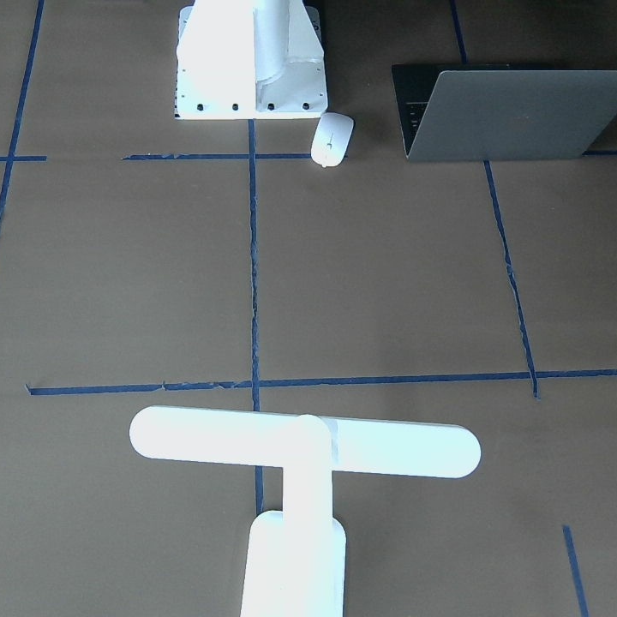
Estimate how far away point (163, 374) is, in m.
0.839
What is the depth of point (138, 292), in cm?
88.6
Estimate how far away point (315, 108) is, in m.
1.025
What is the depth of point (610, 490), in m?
0.796
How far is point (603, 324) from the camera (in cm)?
89.5
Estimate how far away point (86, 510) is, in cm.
75.6
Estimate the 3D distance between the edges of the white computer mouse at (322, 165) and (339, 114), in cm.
10.9
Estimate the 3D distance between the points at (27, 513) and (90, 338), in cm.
24.5
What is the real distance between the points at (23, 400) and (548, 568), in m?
0.725
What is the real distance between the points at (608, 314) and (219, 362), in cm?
59.7
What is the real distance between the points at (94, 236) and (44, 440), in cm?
32.0
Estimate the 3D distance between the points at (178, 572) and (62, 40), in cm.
93.2
